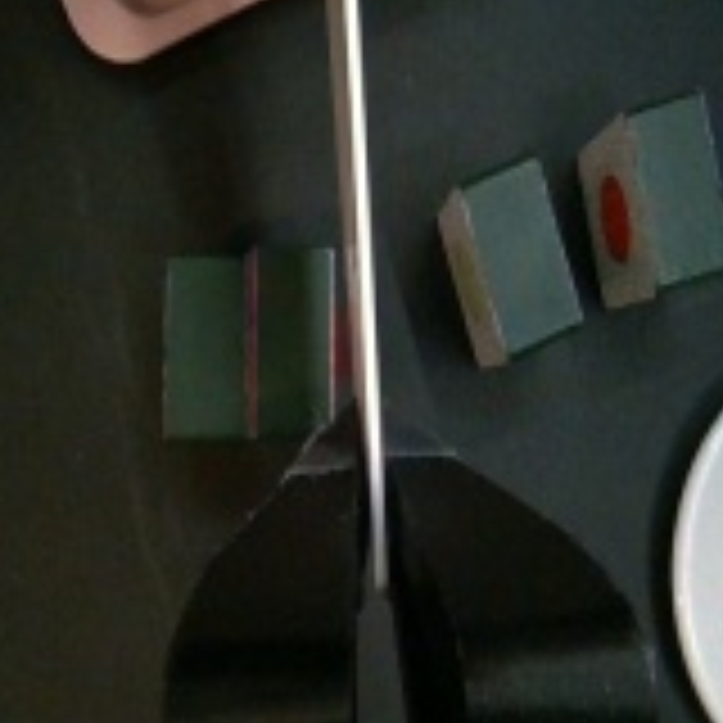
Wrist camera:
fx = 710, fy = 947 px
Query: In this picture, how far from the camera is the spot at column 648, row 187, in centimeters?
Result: Roughly 19.1 cm.
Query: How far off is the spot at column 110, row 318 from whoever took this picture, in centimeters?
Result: The spot at column 110, row 318 sits about 22.4 cm away.
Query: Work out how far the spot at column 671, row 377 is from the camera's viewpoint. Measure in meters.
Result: Looks like 0.226 m.
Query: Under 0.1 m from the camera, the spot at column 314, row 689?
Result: Yes.
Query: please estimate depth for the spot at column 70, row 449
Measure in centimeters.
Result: The spot at column 70, row 449 sits about 22.0 cm away.
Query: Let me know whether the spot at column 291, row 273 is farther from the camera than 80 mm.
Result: Yes.
